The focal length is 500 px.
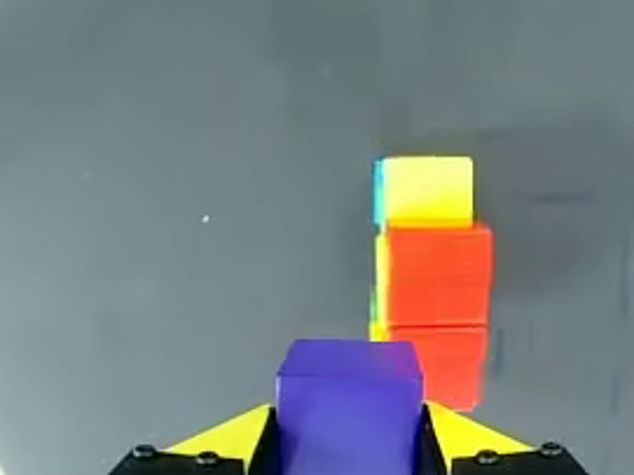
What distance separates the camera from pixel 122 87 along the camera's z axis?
0.262 meters

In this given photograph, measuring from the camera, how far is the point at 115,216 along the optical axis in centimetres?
27.4

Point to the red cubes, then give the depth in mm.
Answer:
[438,284], 142 mm

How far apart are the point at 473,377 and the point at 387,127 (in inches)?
5.77

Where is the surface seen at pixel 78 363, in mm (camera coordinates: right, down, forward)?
(-159, 83, 293)

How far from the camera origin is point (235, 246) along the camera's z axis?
26.8cm

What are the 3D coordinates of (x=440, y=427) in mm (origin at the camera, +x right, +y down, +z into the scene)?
(23, 36, 88)

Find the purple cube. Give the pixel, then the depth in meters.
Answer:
(347, 415), 0.092 meters

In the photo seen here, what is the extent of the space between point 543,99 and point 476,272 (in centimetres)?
14.8

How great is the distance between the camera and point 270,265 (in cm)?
26.8

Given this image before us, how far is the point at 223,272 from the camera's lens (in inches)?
10.69

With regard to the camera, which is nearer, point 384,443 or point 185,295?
point 384,443

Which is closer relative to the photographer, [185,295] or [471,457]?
[471,457]

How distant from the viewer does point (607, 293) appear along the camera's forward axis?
25.0cm

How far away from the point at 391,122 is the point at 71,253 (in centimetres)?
20.6

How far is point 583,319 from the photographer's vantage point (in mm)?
254

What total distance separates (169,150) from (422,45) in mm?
148

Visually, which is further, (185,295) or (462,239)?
(185,295)

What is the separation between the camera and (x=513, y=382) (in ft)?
0.866
